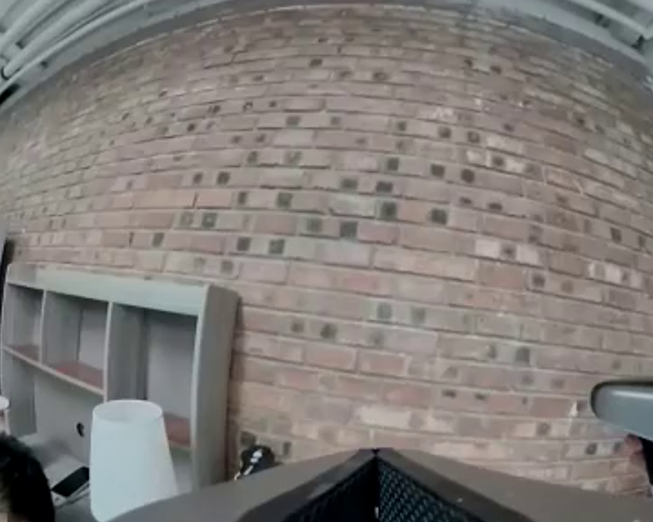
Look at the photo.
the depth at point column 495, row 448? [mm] around 444 millimeters
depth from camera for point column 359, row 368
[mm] around 551 millimeters
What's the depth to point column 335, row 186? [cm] around 66.0 centimeters
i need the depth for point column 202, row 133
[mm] around 782 millimeters
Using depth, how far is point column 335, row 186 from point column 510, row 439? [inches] around 28.5 inches
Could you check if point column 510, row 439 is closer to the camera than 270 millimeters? no
